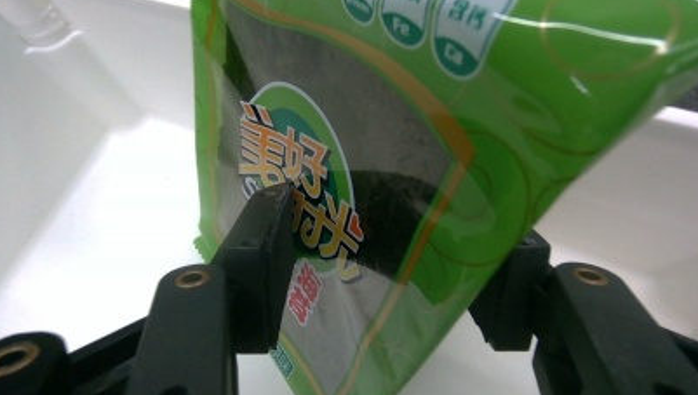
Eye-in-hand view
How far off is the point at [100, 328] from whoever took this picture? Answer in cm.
roughly 16.5 centimetres
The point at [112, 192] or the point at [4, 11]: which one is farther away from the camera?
the point at [112, 192]
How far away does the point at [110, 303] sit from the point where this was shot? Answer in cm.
roughly 16.9 centimetres
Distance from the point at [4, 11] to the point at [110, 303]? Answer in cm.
roughly 12.3 centimetres
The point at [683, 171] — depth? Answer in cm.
roughly 10.4 centimetres
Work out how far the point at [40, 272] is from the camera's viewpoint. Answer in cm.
roughly 17.6 centimetres
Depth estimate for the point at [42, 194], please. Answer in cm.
roughly 17.8 centimetres
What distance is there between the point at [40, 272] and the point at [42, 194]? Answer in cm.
roughly 3.7 centimetres
